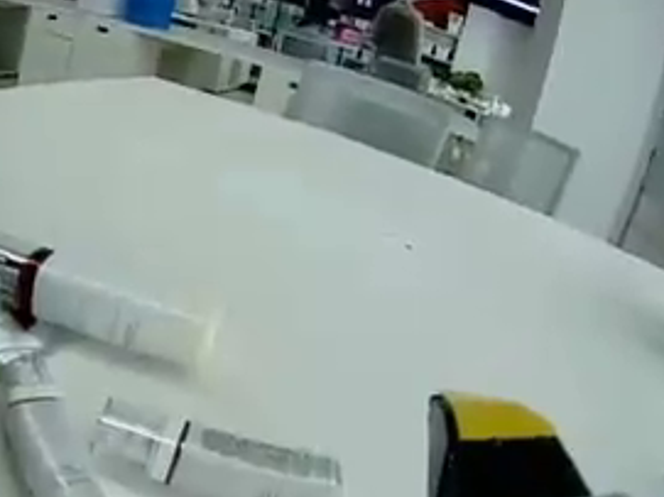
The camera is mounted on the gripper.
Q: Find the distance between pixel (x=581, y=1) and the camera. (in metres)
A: 2.21 metres
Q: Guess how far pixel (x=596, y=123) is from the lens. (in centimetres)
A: 241 centimetres
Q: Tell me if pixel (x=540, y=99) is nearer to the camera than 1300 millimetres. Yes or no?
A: no
